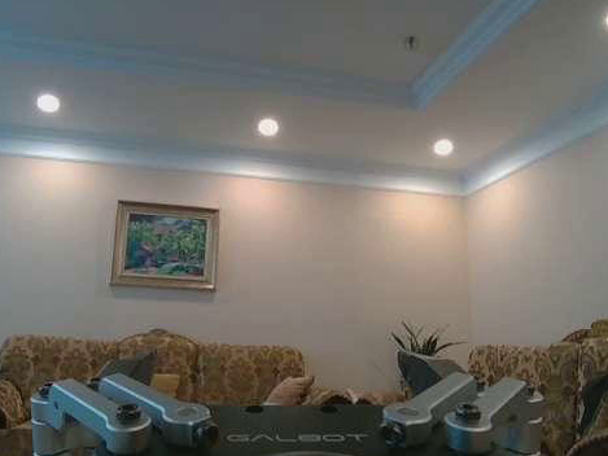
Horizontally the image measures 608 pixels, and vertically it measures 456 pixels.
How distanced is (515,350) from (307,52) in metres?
2.08

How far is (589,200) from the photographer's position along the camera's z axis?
137.12 inches

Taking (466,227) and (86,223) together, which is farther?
(466,227)

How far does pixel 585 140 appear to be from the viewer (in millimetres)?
3566

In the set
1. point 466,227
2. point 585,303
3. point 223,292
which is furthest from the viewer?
point 466,227

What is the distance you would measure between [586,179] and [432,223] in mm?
1362

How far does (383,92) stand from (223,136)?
1283 mm

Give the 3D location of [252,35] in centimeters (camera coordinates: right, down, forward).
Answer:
(-30.6, -112.1, 297.6)

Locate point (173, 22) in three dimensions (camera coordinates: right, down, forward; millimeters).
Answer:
(-737, -1157, 2829)

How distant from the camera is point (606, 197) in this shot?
334.9cm

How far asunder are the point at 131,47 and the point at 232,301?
1.97 metres

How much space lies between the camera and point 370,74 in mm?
3427

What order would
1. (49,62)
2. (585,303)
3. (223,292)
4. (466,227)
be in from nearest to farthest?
(49,62)
(585,303)
(223,292)
(466,227)

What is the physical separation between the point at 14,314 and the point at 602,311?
3894 millimetres

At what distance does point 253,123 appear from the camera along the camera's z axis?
12.633 feet

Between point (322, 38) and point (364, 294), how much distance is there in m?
2.12

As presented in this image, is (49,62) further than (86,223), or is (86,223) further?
(86,223)

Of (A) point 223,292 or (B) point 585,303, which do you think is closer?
(B) point 585,303

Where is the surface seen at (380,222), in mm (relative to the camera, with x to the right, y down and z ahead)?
(652, -49, 4501)

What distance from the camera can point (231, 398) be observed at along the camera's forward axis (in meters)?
3.19

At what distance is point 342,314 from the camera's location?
417.4 centimetres

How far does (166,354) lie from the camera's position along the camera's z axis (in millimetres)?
3255

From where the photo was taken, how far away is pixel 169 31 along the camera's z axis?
114.39 inches
